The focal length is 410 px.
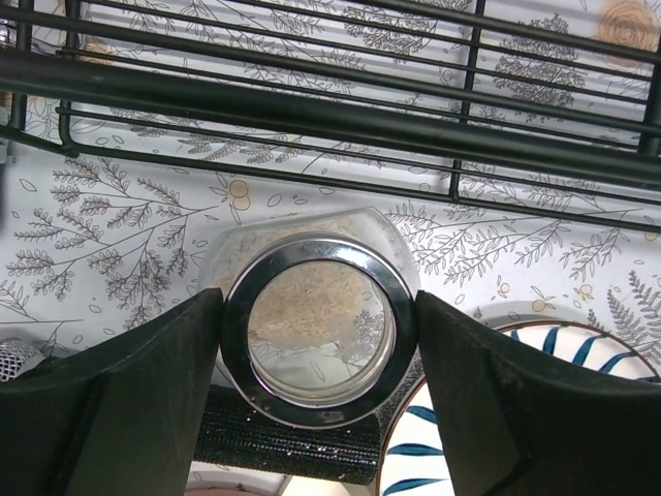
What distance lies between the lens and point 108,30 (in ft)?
0.700

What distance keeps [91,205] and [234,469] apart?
7.02 inches

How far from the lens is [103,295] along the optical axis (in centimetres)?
23.0

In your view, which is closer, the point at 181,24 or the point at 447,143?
the point at 447,143

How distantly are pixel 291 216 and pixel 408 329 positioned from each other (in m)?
0.117

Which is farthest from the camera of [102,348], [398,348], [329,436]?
[329,436]

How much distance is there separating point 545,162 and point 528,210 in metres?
0.189

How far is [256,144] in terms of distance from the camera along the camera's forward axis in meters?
0.230

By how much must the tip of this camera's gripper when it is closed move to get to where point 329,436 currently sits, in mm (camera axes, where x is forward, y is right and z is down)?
(70, 5, 83)

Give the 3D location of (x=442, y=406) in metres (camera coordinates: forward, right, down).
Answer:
(0.116, 0.034, 0.044)

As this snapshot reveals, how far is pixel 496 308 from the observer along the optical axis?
0.255 meters

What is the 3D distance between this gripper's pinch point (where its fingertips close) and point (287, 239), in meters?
0.028

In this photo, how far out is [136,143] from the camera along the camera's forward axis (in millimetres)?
223

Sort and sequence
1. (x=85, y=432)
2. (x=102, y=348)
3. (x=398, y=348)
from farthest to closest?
1. (x=398, y=348)
2. (x=102, y=348)
3. (x=85, y=432)

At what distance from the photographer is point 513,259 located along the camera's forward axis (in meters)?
0.253

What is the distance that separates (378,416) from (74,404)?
217 mm

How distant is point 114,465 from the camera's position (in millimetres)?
74

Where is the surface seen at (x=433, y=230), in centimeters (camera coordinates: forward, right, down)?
(24.6, 6.7, -1.3)

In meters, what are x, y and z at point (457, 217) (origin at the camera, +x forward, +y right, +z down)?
(0.247, 0.082, -0.021)

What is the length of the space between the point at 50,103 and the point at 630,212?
0.353 m

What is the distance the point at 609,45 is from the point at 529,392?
0.881ft

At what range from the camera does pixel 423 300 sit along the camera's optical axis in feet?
0.453

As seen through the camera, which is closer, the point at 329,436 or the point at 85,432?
the point at 85,432

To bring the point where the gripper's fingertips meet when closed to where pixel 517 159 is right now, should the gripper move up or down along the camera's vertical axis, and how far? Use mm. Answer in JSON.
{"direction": "up", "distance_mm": 35}

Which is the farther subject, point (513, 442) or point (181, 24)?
point (181, 24)

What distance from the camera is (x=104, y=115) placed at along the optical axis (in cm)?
21.7

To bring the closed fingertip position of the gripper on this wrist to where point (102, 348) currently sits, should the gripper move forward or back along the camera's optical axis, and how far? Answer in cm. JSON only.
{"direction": "back", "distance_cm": 6.0}
